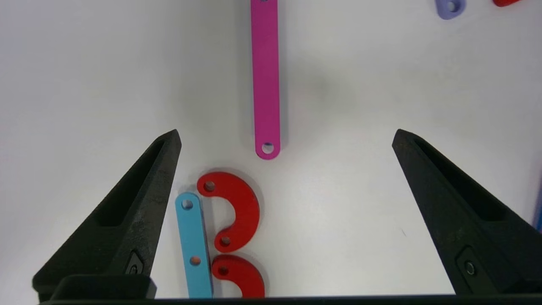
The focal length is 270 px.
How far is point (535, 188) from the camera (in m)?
0.23
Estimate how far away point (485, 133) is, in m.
0.23
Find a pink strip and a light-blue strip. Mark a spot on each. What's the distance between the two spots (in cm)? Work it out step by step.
Pink strip: pixel (264, 125), depth: about 21.1 cm
Light-blue strip: pixel (189, 215), depth: about 22.3 cm
Offset across the image: about 9.5 cm
Depth offset = 22.3 - 21.1 = 1.2 cm
Distance = sqrt(offset across the image^2 + depth offset^2) = sqrt(9.5^2 + 1.2^2) = 9.6 cm
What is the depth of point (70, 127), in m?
0.23
